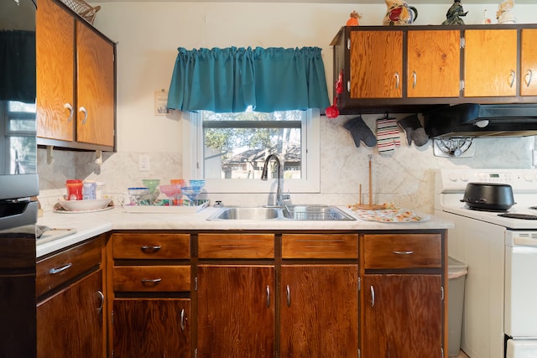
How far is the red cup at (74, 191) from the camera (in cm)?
194.7
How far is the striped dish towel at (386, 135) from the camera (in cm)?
213.1
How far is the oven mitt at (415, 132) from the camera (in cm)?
213.7
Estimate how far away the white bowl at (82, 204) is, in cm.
186.6
